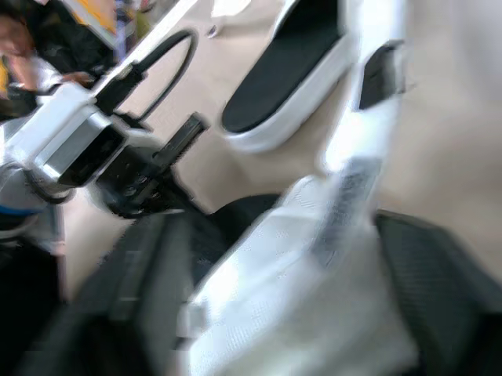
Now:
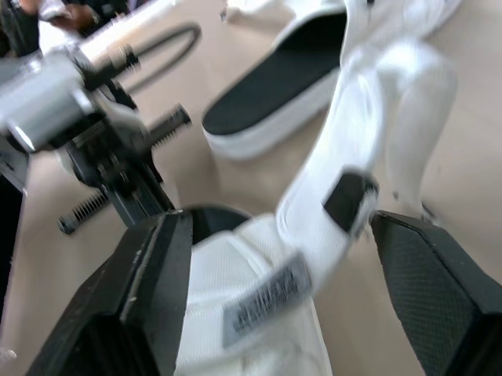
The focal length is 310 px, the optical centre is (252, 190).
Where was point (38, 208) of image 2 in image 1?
[79, 255]
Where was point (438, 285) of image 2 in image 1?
on the gripper
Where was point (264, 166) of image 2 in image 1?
[292, 151]
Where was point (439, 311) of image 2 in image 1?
on the gripper
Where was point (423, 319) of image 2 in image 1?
on the gripper
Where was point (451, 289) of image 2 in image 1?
on the gripper
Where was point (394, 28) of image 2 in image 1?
out of view
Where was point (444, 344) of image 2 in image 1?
on the gripper
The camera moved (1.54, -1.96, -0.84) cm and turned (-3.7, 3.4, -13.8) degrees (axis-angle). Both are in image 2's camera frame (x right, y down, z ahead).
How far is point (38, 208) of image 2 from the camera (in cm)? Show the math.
In image 1: (79, 255)
Lens distortion: small
Corrected for the turn = (79, 255) rotated by (3.7, -3.4, 13.8) degrees = (47, 190)
Shift in y = 190 - 208 = -18 px
Pixels from centre = 190 - 190 = 0 px
Depth = (focal length * move down - pixels from centre * move ahead) / shift = (310 * (-1.96) - 0 * (-0.84)) / (-18) = (-607.6 - 0) / (-18) = -607.6 / (-18) = 33.8 cm
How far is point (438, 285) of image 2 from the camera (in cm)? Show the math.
In image 1: it moves with the camera, so can't triangulate
Estimated depth ≈ 6.6 cm
